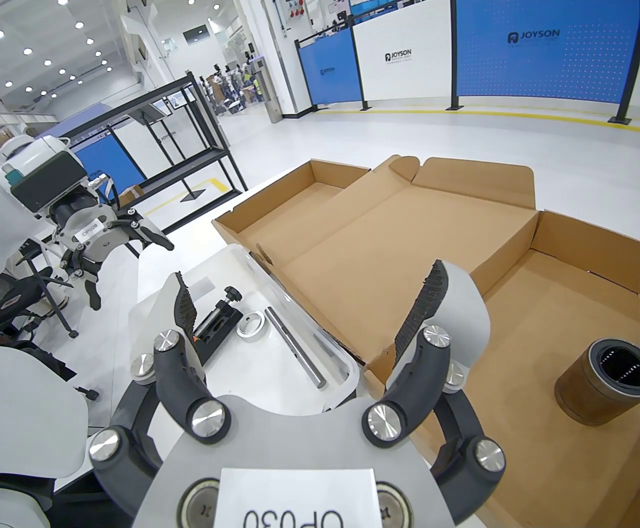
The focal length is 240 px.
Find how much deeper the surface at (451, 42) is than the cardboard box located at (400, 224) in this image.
5.8 feet.
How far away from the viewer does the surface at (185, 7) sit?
13.1 feet.
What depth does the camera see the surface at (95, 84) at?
13.9 feet.
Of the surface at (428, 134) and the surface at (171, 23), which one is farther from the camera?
The surface at (171, 23).
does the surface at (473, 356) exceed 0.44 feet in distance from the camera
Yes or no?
No.
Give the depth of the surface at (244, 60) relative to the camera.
14.6 feet.
